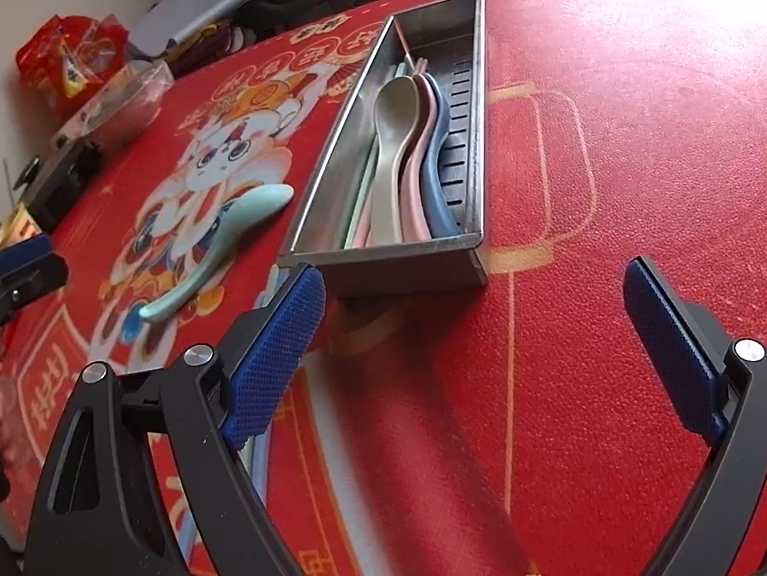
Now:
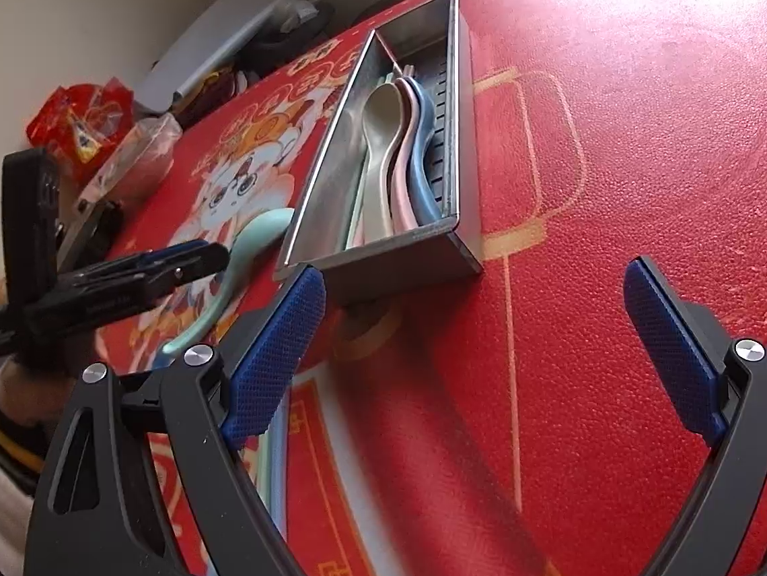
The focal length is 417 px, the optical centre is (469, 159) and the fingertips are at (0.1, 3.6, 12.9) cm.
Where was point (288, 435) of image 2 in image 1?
[272, 421]
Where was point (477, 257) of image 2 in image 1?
[485, 270]
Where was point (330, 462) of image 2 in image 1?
[317, 453]
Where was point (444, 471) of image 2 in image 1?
[438, 473]
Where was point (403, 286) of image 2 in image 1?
[408, 290]
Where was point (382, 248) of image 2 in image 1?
[395, 254]
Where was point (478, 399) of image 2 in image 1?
[475, 408]
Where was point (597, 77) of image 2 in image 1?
[614, 109]
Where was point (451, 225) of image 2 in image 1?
[473, 243]
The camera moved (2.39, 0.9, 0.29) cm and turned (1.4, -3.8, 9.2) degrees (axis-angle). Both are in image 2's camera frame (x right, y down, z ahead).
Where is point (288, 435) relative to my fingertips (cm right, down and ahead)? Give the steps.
Same point in image 1: (272, 421)
Lens distortion: too large to triangulate
Depth by eye: about 15.1 cm
Right of the camera: about -8.5 cm
Down from the camera: about 13.0 cm
Offset = (right, down, depth) - fingertips = (-8.5, 13.0, 15.1) - (0.1, 3.6, 12.9) = (-8.6, 9.4, 2.2) cm
Would the fingertips close on that exact spot? no
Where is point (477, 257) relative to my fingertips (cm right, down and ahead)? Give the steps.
Same point in image 1: (485, 270)
Lens distortion: small
Without the rotation = (485, 270) rotated by (-1.4, 3.8, -9.2) degrees = (532, 275)
Shift in x = 532 - 477 = 55 px
Pixels from centre = 532 - 469 = 63 px
Depth = (focal length * move right - pixels from centre * move ahead) / shift = (417 * 2.39 - 63 * 0.29) / 55 = (996.63 - 18.27) / 55 = 978.36 / 55 = 17.8 cm
Right of the camera = (x - centre x) * depth / focal length = (477 - 469) * 17.8 / 417 = 0.3 cm
Down from the camera = (y - centre y) * depth / focal length = (257 - 159) * 17.8 / 417 = 4.2 cm
Offset = (right, down, depth) - fingertips = (0.3, 4.2, 17.8) - (0.1, 3.6, 12.9) = (0.2, 0.6, 4.9) cm
Would the fingertips close on that exact spot? no
